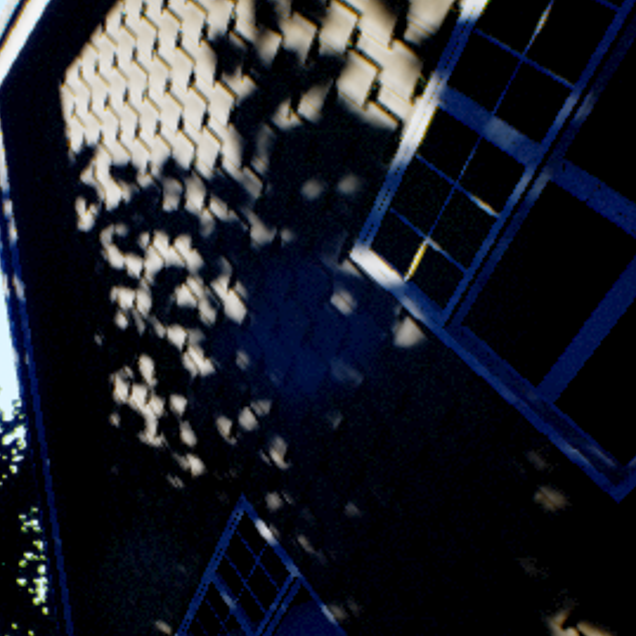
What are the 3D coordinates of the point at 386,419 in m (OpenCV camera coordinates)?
(0.40, 0.63, 4.64)

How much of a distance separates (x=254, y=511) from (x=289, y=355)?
1.30 metres

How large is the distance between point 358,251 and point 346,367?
2.31 feet

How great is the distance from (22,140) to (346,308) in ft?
15.6

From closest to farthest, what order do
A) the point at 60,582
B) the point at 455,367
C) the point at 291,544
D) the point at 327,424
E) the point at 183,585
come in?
the point at 455,367 → the point at 327,424 → the point at 291,544 → the point at 183,585 → the point at 60,582

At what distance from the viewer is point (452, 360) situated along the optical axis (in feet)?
14.0

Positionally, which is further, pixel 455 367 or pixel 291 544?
pixel 291 544

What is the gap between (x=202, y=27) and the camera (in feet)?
18.8

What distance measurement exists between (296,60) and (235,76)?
24.4 inches

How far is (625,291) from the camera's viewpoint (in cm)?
898

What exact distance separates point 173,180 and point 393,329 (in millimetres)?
2481

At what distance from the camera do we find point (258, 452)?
558 cm

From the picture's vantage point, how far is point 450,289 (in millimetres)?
12463

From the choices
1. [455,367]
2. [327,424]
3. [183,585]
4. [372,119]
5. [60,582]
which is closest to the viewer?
[455,367]

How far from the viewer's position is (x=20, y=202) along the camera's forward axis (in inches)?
300

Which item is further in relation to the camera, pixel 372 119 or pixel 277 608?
pixel 277 608

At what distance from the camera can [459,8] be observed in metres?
4.18

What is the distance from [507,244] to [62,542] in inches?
226

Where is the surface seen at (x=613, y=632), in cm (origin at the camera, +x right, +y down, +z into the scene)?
(142, 152, 364)

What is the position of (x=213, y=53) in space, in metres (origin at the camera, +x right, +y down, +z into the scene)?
(-0.76, -1.76, 5.64)

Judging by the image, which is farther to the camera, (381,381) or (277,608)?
(277,608)

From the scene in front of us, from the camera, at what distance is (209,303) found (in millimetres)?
5902

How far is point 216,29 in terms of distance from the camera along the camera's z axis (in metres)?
5.61
